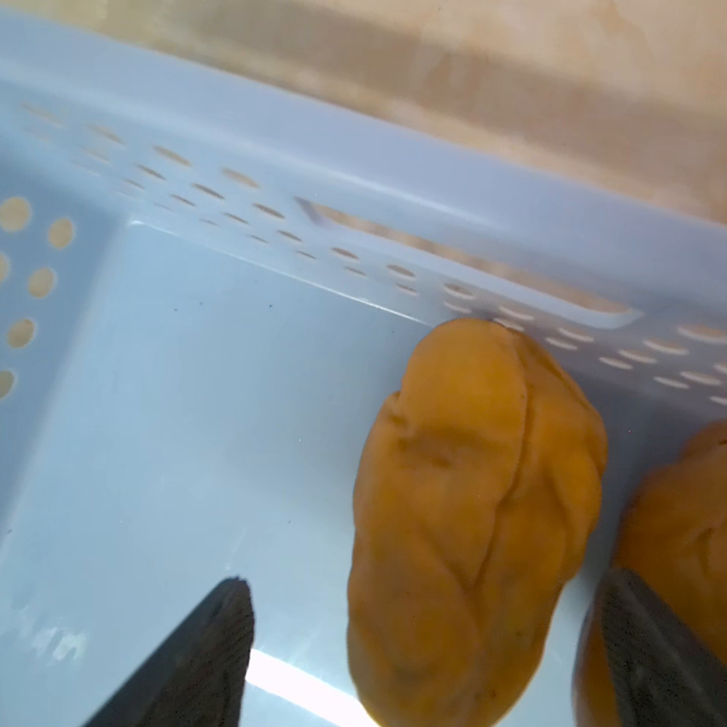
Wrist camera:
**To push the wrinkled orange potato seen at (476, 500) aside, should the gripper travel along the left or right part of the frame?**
right

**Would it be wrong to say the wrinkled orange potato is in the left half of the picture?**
yes

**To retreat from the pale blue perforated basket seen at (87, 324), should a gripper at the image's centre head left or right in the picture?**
right

